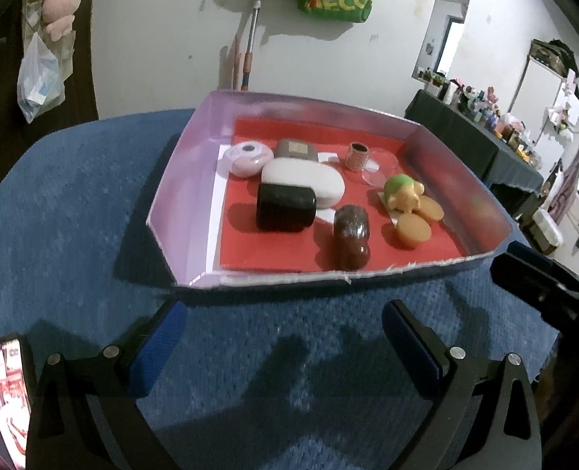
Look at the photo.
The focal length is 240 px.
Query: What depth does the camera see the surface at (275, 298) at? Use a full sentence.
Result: The surface at (275, 298) lies at roughly 160 mm from the camera.
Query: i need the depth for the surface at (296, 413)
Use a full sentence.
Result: Along the camera's viewing axis, the surface at (296, 413) is 111 mm out.
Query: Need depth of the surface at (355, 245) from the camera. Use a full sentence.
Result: Measured from the camera, the surface at (355, 245) is 170 mm away.
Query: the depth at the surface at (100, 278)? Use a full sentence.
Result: The estimated depth of the surface at (100, 278) from the camera is 137 mm.
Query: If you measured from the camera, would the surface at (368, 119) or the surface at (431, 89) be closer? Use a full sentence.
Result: For the surface at (368, 119) versus the surface at (431, 89), closer to the camera is the surface at (368, 119).
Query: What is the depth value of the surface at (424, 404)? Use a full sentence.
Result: Looking through the camera, the surface at (424, 404) is about 118 mm away.
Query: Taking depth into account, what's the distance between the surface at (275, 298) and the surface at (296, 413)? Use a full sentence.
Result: A string stretched from the surface at (275, 298) to the surface at (296, 413) would measure 79 mm.
